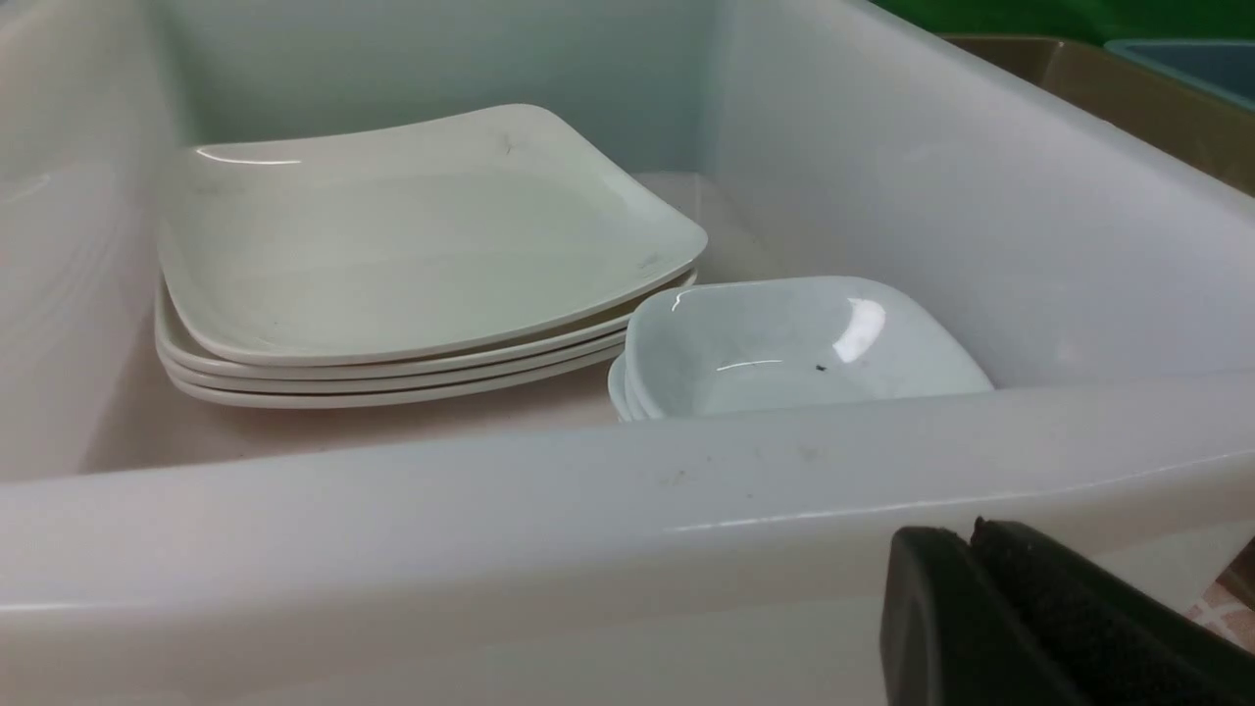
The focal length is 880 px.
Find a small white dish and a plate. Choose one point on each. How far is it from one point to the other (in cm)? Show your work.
Small white dish: pixel (778, 344), depth ≈ 36.4 cm
Plate: pixel (180, 349), depth ≈ 33.9 cm
Difference across the image ≈ 23.2 cm
Depth difference = 36.4 - 33.9 = 2.5 cm
Distance = sqrt(difference across the image^2 + depth difference^2) = sqrt(23.2^2 + 2.5^2) = 23.3 cm
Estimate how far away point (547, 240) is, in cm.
46.8
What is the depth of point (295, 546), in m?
0.126
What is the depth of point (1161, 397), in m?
0.165
